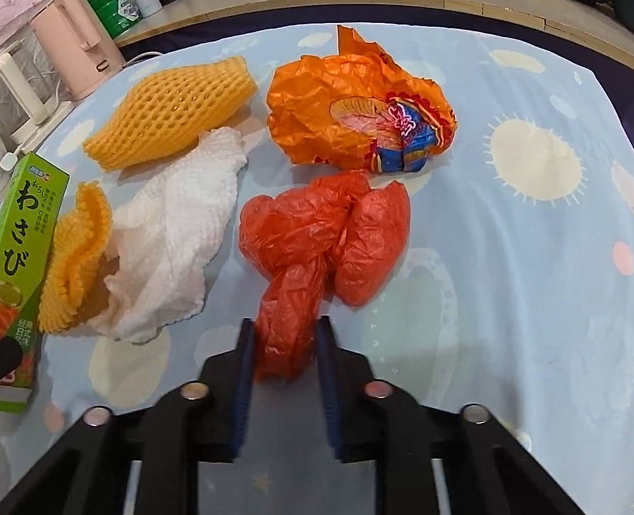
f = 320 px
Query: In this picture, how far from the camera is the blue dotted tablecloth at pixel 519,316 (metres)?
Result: 0.114 meters
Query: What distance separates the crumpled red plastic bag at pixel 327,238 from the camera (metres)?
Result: 0.119 meters
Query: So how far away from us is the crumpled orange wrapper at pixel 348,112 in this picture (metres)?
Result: 0.126 meters
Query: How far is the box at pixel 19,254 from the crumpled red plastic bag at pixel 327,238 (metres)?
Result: 0.171 meters
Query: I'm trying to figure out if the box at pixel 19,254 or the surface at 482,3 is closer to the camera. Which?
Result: the box at pixel 19,254
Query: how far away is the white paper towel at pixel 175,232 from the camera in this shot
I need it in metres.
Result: 0.144 meters
